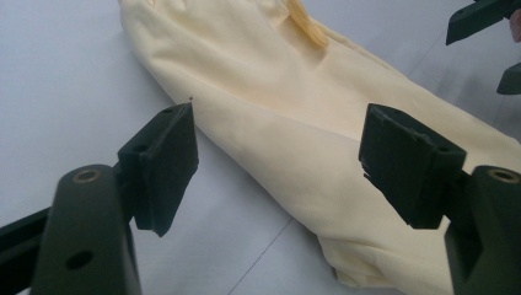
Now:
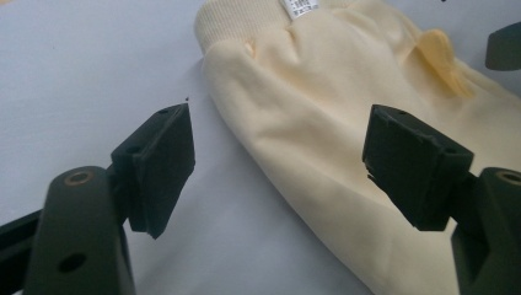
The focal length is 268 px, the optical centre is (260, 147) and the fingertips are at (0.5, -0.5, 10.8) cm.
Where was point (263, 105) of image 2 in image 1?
[157, 36]
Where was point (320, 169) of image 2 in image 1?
[212, 85]
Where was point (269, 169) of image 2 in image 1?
[169, 87]
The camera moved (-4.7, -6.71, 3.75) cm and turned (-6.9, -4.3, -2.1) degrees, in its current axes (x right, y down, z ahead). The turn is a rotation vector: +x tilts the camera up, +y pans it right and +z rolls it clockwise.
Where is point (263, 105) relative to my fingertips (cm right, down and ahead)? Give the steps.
In image 1: (157, 36)
Lens distortion: small
Corrected for the turn = (157, 36) rotated by (6.9, 4.3, 2.1) degrees = (179, -4)
Parallax in y = -4 - 105 = -109 px
Pixels from centre = -4 - 147 = -151 px
Depth = (focal length × move down - pixels from centre × move ahead) / parallax = (268 × (-6.71) - (-151) × 3.75) / (-109) = (-1798.28 - (-566.25)) / (-109) = -1232.03 / (-109) = 11.3 cm
Right of the camera = (x - centre x) × depth / focal length = (263 - 260) × 11.3 / 268 = 0.1 cm
Down from the camera = (y - centre y) × depth / focal length = (105 - 147) × 11.3 / 268 = -1.8 cm
Offset = (right, down, depth) - fingertips = (0.1, -1.8, 11.3) - (0.5, -0.5, 10.8) = (-0.4, -1.3, 0.5) cm
Between the fingers? maybe
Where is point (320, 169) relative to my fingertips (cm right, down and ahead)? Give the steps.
In image 1: (212, 85)
Lens distortion: small
Corrected for the turn = (212, 85) rotated by (6.9, 4.3, 2.1) degrees = (234, 49)
Parallax in y = 49 - 169 = -120 px
Pixels from centre = 49 - 147 = -98 px
Depth = (focal length × move down - pixels from centre × move ahead) / parallax = (268 × (-6.71) - (-98) × 3.75) / (-120) = (-1798.28 - (-367.5)) / (-120) = -1430.78 / (-120) = 11.9 cm
Right of the camera = (x - centre x) × depth / focal length = (320 - 260) × 11.9 / 268 = 2.7 cm
Down from the camera = (y - centre y) × depth / focal length = (169 - 147) × 11.9 / 268 = 1.0 cm
Offset = (right, down, depth) - fingertips = (2.7, 1.0, 11.9) - (0.5, -0.5, 10.8) = (2.2, 1.5, 1.1) cm
Between the fingers? maybe
